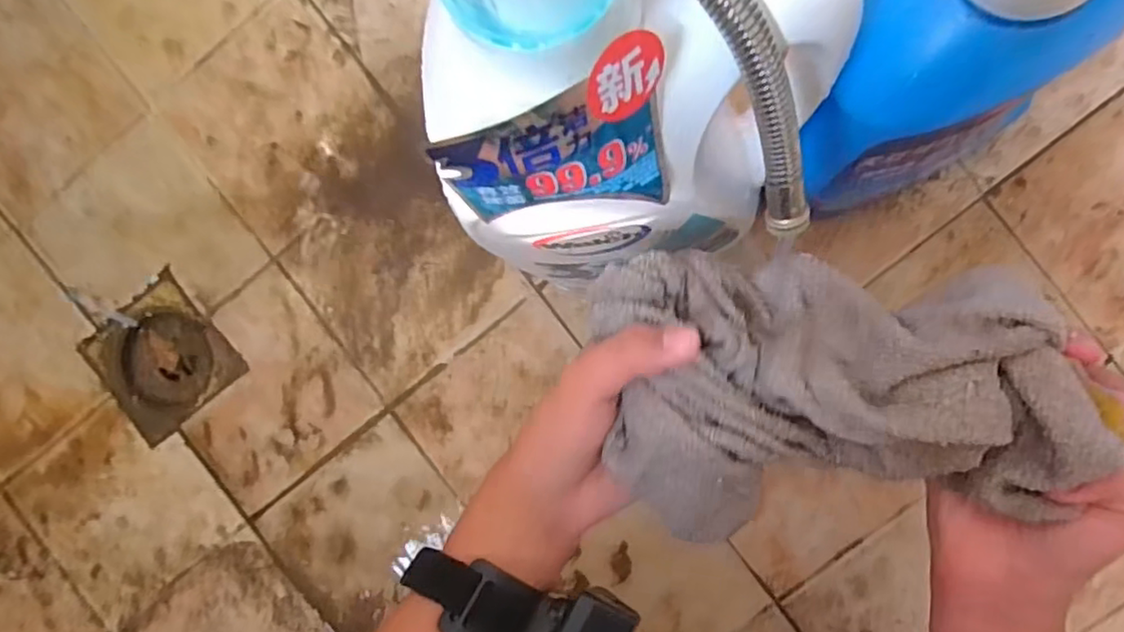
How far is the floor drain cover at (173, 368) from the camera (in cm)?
51.1
